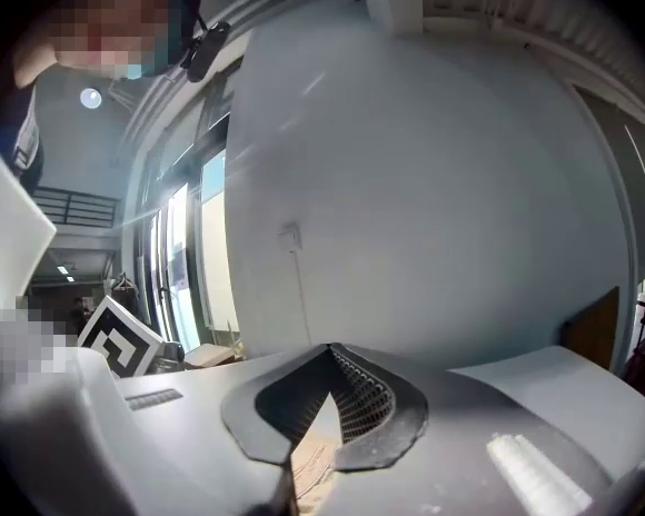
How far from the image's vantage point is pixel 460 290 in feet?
1.457

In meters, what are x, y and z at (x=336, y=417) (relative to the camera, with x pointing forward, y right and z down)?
(0.311, 0.028, 0.385)

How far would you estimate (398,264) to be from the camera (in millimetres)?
527

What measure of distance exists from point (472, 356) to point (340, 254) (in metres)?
0.609

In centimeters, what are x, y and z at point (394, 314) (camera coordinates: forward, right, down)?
(52.3, 24.2, 19.1)

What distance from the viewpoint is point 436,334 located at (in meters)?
0.463

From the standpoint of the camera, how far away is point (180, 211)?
5.141 ft

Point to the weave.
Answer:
(309, 454)

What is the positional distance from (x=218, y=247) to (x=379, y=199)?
1.341 m

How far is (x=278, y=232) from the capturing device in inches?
27.94

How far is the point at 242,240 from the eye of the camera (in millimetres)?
784

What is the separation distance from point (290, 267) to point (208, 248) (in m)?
1.161

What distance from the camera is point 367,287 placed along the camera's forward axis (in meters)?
0.563

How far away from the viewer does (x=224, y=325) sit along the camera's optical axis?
50.71 inches

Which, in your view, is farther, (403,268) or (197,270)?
(197,270)

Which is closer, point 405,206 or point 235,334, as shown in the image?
point 405,206

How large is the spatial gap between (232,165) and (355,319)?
3.368 ft

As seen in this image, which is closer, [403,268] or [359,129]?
[403,268]
